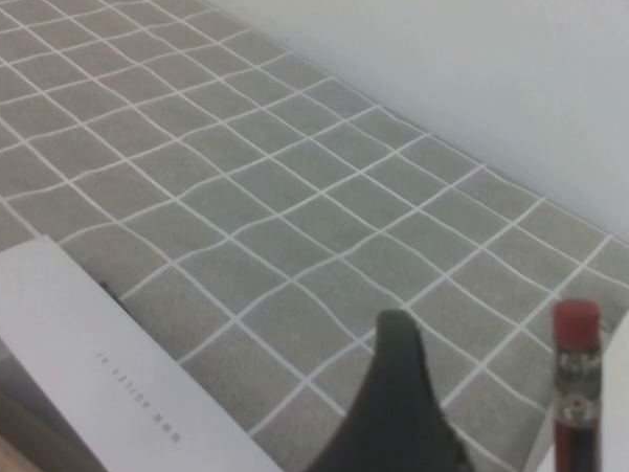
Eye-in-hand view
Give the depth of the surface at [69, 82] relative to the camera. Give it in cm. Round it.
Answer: 44 cm
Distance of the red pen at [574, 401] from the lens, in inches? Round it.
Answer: 4 in
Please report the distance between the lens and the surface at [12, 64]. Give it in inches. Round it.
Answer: 18 in
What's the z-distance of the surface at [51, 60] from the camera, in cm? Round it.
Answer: 46 cm
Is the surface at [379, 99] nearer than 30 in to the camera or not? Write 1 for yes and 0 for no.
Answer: 1
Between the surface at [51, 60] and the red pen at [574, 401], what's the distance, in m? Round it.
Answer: 0.45 m
